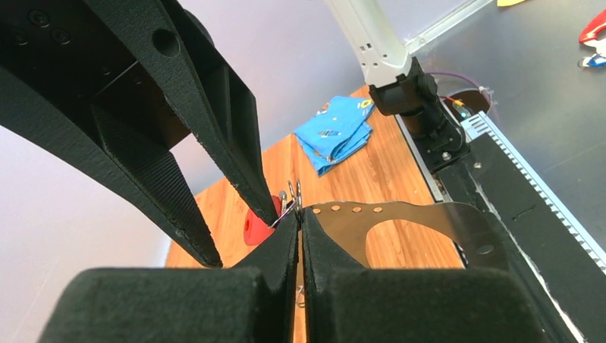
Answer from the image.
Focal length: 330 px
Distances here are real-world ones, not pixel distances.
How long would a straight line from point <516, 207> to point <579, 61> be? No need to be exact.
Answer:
around 10 inches
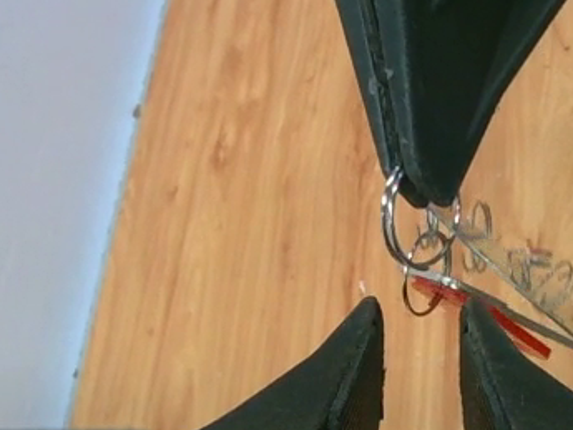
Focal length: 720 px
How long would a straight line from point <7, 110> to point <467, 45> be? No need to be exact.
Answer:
around 29 inches
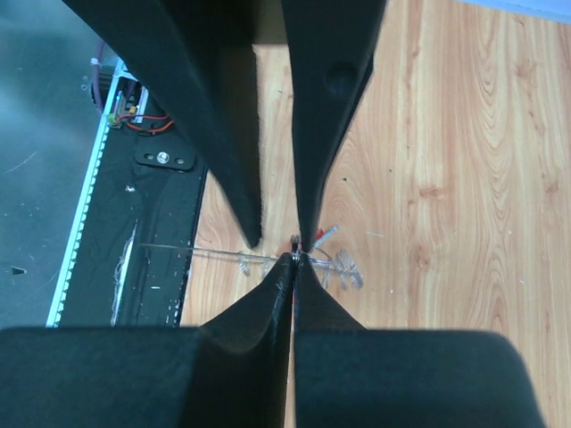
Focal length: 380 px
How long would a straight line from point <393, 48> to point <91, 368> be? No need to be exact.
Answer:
around 23 inches
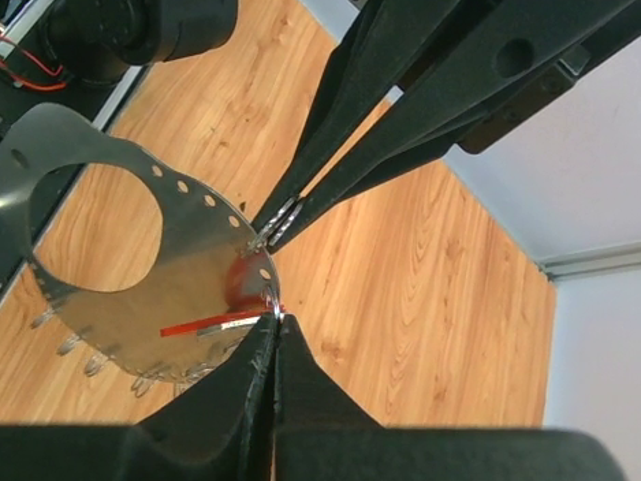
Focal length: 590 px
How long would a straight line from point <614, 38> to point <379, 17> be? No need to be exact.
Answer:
around 3 inches
